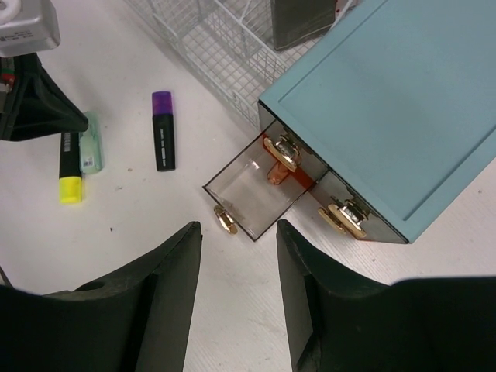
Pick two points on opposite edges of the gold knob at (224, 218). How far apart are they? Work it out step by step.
Physical size ≈ 3.9 cm
Opposite edges: (216, 205), (235, 233)
Apparent size = √((235 − 216)² + (233 − 205)²) = 34 px
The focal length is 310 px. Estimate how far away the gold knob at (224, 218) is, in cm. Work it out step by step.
Depth = focal length × physical size / apparent size = 310 × 3.9 / 34 = 35.6 cm
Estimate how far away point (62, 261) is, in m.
0.387
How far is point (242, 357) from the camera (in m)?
0.355
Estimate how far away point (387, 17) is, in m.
0.252
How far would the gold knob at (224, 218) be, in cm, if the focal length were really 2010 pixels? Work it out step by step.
Depth = focal length × physical size / apparent size = 2010 × 3.9 / 34 = 230.6 cm
